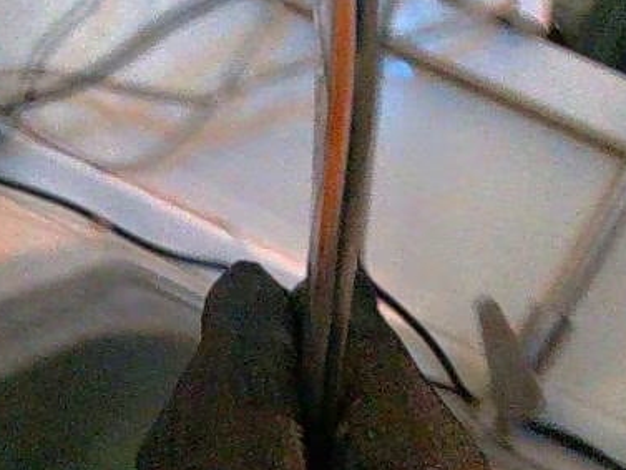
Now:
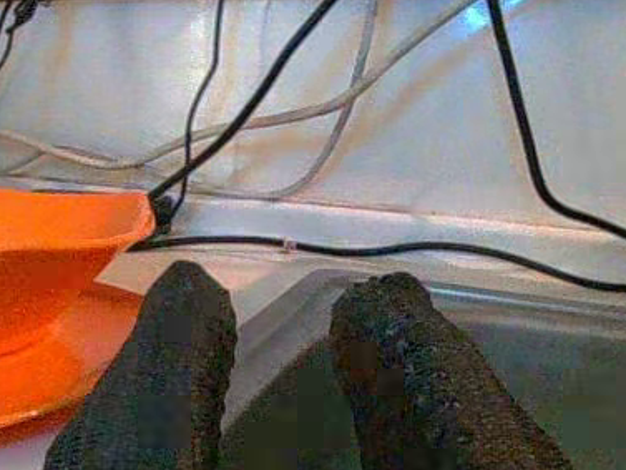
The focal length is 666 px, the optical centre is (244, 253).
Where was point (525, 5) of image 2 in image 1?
[406, 78]
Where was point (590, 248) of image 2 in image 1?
hidden
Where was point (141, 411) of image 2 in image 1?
on the gripper
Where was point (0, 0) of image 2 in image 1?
out of view
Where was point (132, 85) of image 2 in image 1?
out of view
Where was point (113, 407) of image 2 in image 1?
on the gripper
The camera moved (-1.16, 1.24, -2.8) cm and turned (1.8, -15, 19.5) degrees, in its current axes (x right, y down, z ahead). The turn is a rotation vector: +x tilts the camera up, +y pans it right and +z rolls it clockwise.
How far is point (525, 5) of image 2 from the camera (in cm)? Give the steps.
Match in image 1: (406, 78)
Lens distortion: small
Without the rotation = (406, 78) rotated by (-1.8, 15, -19.5) degrees = (528, 7)
Parallax in x = 528 - 525 = 3 px, too small to triangulate
Estimated depth ≈ 43.9 cm
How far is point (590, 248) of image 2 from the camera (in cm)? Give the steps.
Match in image 1: hidden, so can't triangulate
Estimated depth ≈ 44.5 cm
